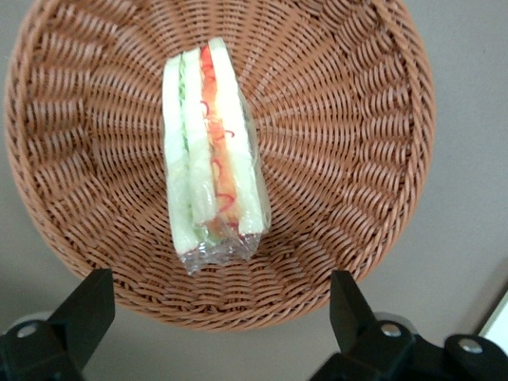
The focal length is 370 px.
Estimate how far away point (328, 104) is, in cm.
28.4
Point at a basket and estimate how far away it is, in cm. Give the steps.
Pixel: (355, 47)
Edges: (6, 127), (434, 127)
Size in pixels = 434 - 6 = 428 px
Physical size ≈ 29.0 cm
Depth = focal length × physical size / size in pixels = 370 × 29.0 / 428 = 25.1 cm
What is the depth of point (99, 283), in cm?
13.4
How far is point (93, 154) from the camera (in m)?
0.294
